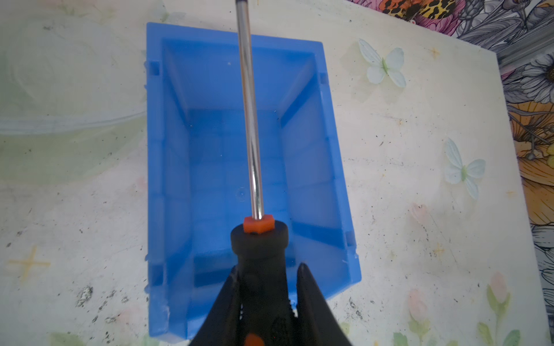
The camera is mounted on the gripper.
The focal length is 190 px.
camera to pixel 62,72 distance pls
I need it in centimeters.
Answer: 22.6 cm
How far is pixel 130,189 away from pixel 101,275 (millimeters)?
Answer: 87 mm
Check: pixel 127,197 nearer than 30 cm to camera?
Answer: yes
